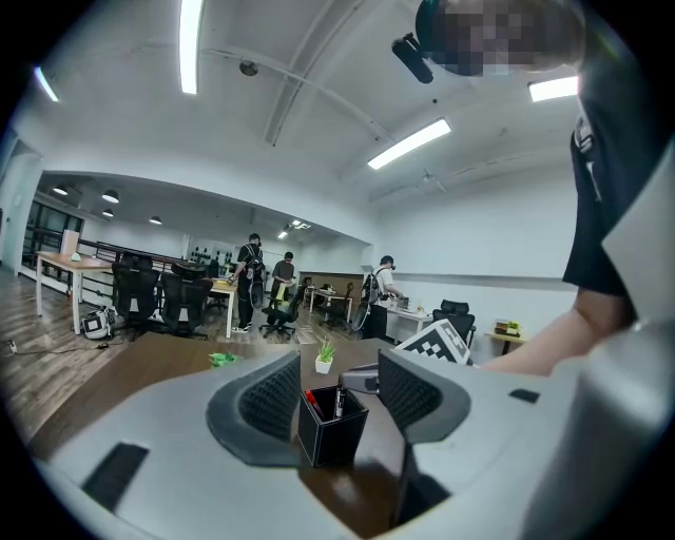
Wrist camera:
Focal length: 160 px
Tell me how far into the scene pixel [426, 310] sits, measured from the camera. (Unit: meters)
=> 2.703 m.
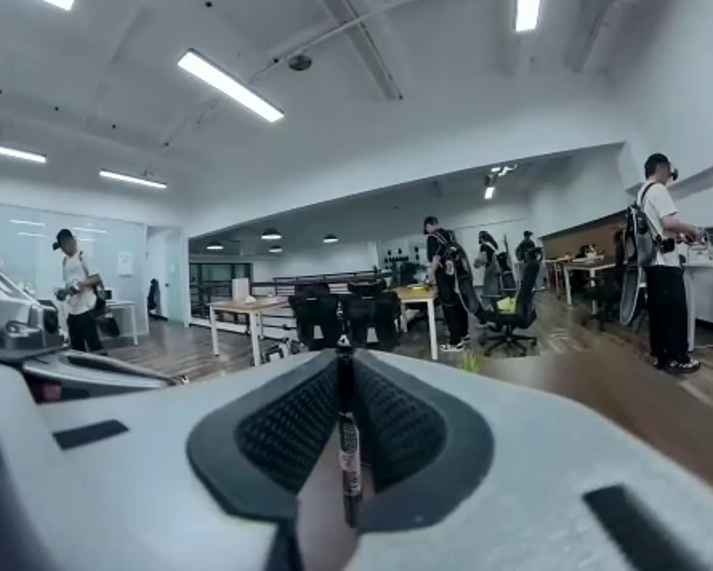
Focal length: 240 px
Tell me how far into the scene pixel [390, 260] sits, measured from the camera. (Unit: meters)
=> 5.441 m.
